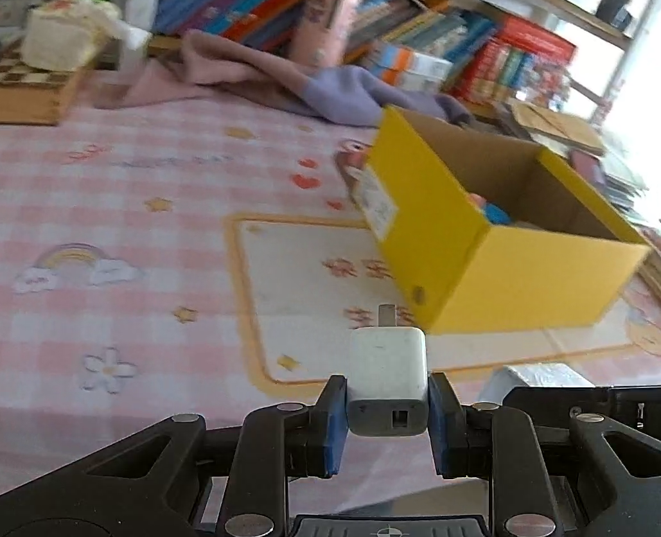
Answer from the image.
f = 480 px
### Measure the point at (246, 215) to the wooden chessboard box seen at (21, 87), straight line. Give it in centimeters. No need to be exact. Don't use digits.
Thirty-three centimetres.

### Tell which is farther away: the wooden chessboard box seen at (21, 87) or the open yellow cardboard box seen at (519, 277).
The wooden chessboard box.

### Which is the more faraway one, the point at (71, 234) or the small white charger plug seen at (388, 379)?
The point at (71, 234).

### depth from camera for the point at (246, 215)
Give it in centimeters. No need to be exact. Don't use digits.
Forty-six centimetres.

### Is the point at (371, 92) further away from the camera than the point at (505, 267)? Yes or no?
Yes.

